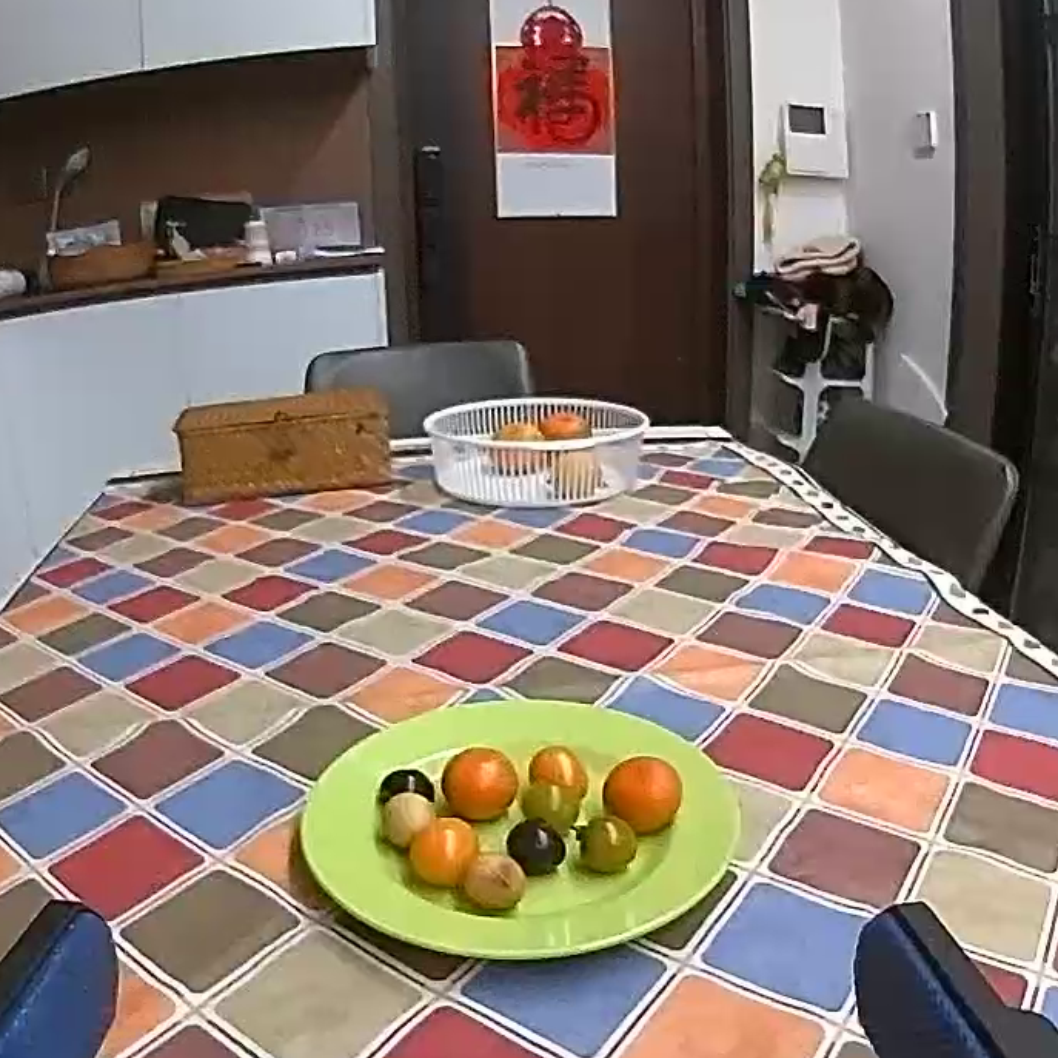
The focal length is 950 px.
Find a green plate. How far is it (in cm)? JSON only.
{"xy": [569, 909], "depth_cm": 42.0}
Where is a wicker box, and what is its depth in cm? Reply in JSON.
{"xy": [294, 444], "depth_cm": 108.8}
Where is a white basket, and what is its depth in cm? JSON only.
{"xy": [475, 464], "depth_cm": 100.1}
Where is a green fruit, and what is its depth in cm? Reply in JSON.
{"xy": [612, 840], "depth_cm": 44.2}
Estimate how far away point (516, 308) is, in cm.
250.5
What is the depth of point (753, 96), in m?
2.144
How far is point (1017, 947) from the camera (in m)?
0.380
